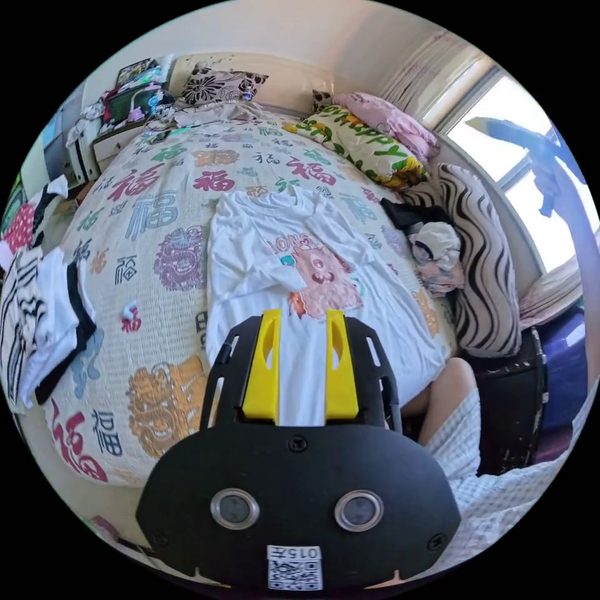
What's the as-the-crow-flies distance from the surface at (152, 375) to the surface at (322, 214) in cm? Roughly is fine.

55

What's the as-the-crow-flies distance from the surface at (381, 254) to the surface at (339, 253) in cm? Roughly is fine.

17

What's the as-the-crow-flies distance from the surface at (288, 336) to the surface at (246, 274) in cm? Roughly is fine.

14

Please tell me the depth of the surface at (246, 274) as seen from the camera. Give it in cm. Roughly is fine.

33

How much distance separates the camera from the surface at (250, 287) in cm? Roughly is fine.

32

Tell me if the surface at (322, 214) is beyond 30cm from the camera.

yes

